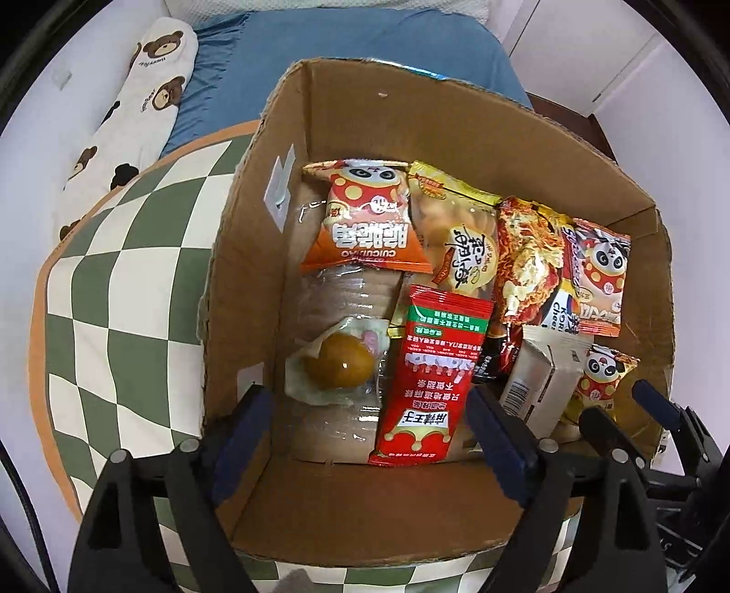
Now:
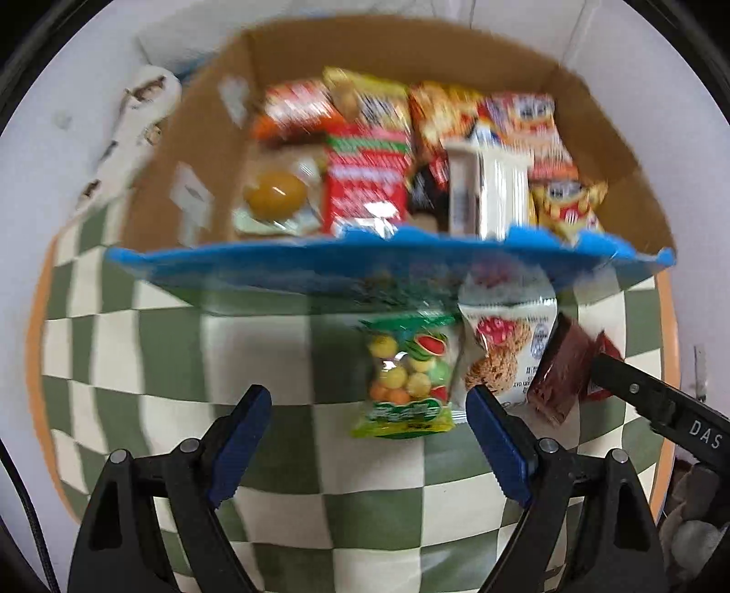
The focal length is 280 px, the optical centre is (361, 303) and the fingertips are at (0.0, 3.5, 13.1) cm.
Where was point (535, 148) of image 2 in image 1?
[596, 310]
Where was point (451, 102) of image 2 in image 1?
[541, 250]
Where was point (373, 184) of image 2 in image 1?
[445, 375]
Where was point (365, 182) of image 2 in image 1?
[438, 371]
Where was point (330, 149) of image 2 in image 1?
[408, 319]
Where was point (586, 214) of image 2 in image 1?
[609, 398]
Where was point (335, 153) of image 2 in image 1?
[413, 328]
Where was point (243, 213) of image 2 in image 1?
[296, 373]
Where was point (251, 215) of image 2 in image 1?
[306, 379]
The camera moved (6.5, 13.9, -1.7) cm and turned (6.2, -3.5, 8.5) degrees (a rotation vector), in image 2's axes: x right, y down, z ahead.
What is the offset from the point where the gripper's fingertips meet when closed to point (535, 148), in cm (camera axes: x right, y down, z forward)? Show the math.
Same point in image 1: (596, 310)
Lens distortion: too large to triangulate
Depth: about 19.8 cm
Right of the camera: about 16.7 cm
Down from the camera: about -14.8 cm
From the fingertips = (right, down, depth) - fingertips = (16.7, -14.8, 19.8) - (0.0, 3.5, 13.1) = (16.7, -18.3, 6.7) cm
Would closing now pinch that exact spot? no
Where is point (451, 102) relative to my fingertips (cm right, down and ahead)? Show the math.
Same point in image 1: (541, 250)
Lens distortion: too large to triangulate
Depth: about 20.1 cm
Right of the camera: about 8.4 cm
Down from the camera: about -18.8 cm
From the fingertips = (right, down, depth) - fingertips = (8.4, -18.8, 20.1) - (0.0, 3.5, 13.1) = (8.4, -22.3, 7.0) cm
Would closing now pinch that exact spot? no
